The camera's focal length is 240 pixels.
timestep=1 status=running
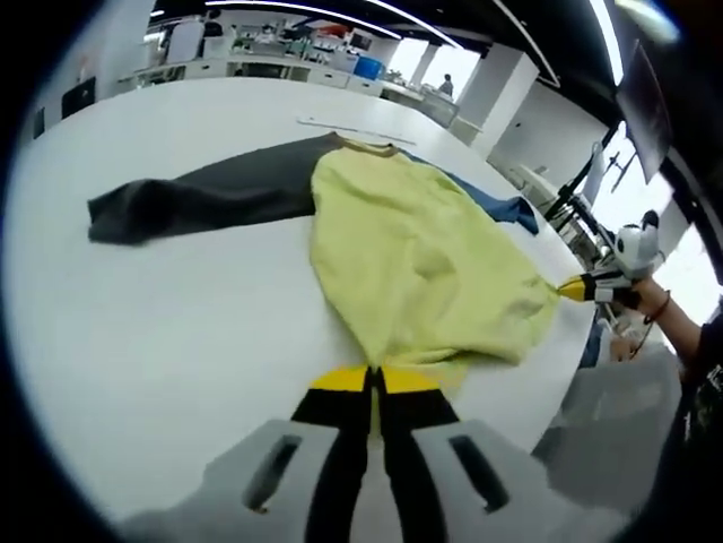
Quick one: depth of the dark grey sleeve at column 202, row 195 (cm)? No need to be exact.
16
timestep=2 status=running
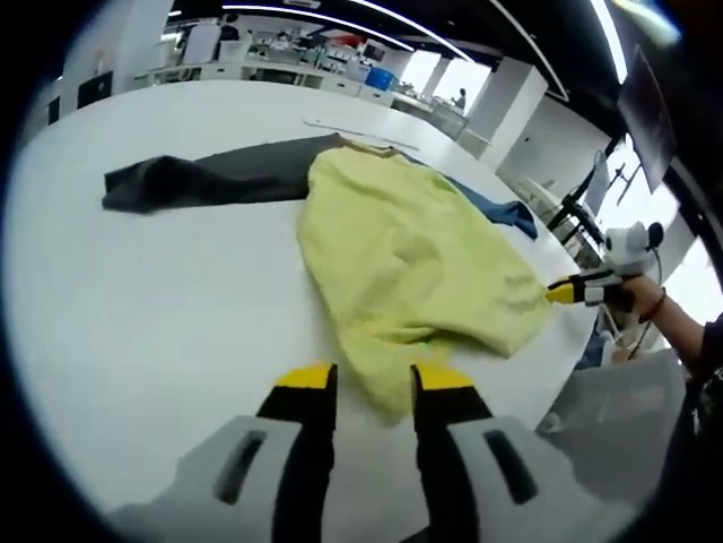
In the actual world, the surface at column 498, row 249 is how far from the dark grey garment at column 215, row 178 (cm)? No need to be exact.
35
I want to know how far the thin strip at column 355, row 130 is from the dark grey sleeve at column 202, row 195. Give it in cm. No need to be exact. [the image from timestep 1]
38
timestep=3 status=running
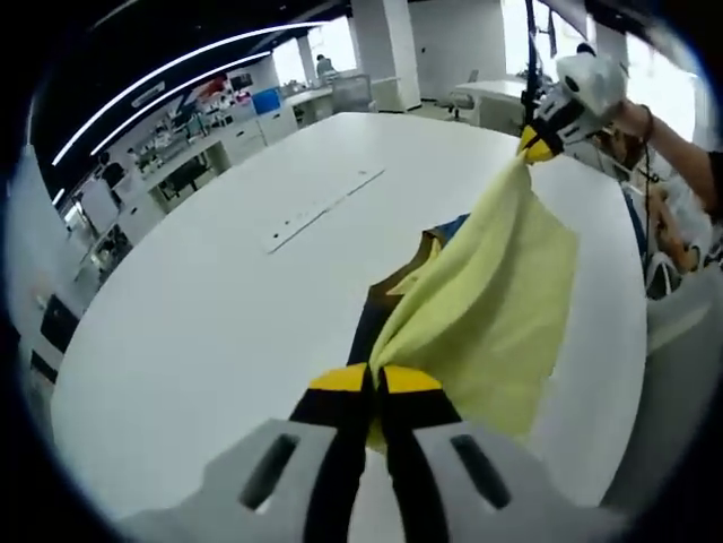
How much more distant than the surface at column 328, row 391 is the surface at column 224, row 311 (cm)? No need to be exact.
21
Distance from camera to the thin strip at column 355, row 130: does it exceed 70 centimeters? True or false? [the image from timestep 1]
False.
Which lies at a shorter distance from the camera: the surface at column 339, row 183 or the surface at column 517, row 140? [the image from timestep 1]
surface at column 339, row 183
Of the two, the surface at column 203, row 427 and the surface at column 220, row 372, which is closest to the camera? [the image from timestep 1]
surface at column 203, row 427
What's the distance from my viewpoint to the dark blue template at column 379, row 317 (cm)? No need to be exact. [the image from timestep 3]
25
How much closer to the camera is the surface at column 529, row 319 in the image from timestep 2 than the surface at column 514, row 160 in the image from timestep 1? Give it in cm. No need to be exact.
369
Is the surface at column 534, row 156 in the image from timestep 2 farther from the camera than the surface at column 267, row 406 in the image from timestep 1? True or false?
True.
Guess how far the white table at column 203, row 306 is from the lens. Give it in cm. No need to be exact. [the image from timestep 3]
31
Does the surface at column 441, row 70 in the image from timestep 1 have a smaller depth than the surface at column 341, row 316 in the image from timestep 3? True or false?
False.
